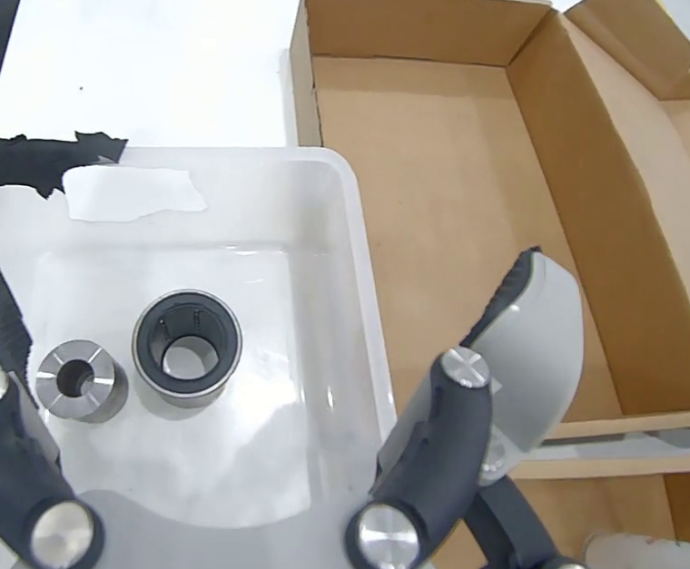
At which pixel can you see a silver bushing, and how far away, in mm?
[82,383], 205 mm

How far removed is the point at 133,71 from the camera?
318 millimetres

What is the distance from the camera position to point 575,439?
0.25 metres

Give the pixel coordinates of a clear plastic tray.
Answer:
[365,303]

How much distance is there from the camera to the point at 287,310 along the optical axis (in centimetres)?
28.8

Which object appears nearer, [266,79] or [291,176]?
[291,176]

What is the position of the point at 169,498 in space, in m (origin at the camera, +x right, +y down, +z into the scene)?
(-0.097, 0.120, 0.235)

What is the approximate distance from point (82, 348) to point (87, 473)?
0.08m

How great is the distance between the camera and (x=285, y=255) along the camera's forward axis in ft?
0.98

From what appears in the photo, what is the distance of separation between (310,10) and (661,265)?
0.988 ft

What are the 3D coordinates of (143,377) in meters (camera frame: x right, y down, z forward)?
(-0.091, 0.043, 0.186)

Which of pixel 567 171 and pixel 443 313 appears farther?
pixel 567 171

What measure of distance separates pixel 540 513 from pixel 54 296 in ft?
1.07

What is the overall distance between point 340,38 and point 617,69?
0.837 feet

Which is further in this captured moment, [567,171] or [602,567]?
[567,171]

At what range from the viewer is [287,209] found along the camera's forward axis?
0.26 m

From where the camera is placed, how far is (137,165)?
195 millimetres

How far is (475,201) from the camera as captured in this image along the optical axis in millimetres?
358

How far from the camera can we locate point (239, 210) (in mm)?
253
